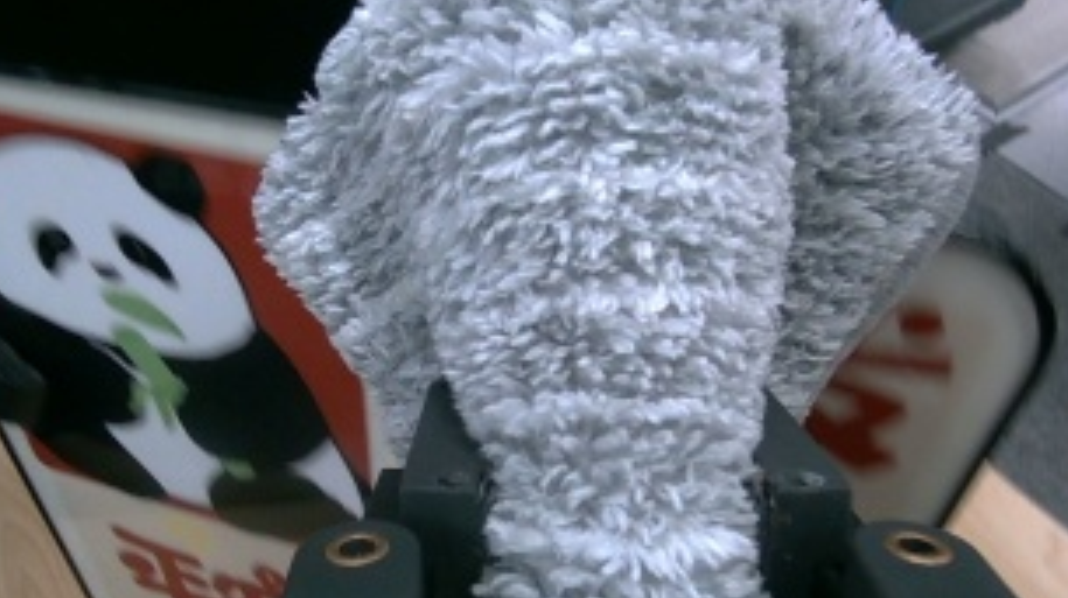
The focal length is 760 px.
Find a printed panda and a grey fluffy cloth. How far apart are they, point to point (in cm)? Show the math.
Printed panda: at (183, 417), depth: about 24.2 cm
Grey fluffy cloth: at (621, 169), depth: about 7.9 cm
Offset in the image plane: about 12.4 cm
Depth offset = 24.2 - 7.9 = 16.3 cm
Total distance = sqrt(offset in the image plane^2 + depth offset^2) = sqrt(12.4^2 + 16.3^2) = 20.5 cm
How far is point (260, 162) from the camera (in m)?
0.180
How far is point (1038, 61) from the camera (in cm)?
161.3
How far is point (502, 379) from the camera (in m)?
0.083
